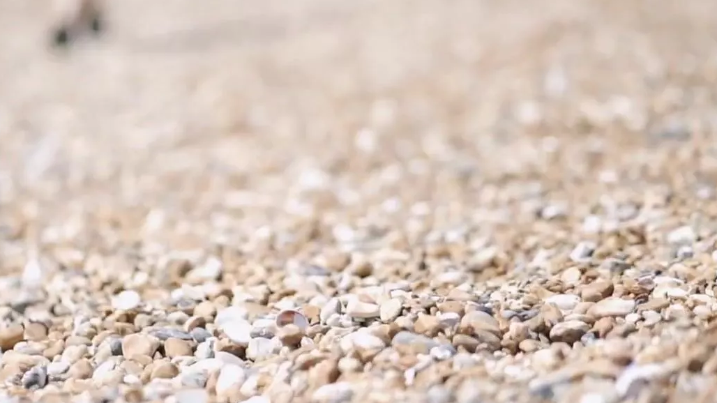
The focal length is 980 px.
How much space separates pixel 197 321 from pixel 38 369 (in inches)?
22.0

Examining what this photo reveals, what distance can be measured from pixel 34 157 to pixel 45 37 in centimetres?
366

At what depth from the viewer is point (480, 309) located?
3159 mm

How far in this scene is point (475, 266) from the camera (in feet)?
12.2

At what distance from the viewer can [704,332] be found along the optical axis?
2.89 meters

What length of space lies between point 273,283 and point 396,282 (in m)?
0.46

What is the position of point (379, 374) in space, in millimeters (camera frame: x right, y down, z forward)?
(57, 496, 2831)

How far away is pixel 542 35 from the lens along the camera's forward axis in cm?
716

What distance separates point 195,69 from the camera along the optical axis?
299 inches

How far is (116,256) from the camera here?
4.05 meters

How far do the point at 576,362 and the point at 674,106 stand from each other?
287 cm

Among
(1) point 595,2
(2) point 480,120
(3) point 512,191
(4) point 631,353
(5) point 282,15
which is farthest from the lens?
(5) point 282,15

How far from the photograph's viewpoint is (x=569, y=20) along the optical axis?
7533mm

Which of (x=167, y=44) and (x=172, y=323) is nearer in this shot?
(x=172, y=323)

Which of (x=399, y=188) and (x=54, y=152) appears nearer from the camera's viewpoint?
(x=399, y=188)

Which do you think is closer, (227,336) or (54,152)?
(227,336)

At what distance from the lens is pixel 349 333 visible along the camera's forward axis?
3.06 metres

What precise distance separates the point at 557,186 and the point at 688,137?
0.79m

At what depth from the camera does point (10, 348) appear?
10.7 feet

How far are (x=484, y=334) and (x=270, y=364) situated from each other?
65 centimetres

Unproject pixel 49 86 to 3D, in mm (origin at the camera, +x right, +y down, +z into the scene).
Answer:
(-2327, -869, 7176)

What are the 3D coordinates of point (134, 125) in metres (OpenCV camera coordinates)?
(-1.44, -0.48, 6.16)

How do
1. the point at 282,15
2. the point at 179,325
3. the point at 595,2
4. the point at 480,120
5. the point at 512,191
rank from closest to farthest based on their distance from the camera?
the point at 179,325
the point at 512,191
the point at 480,120
the point at 595,2
the point at 282,15
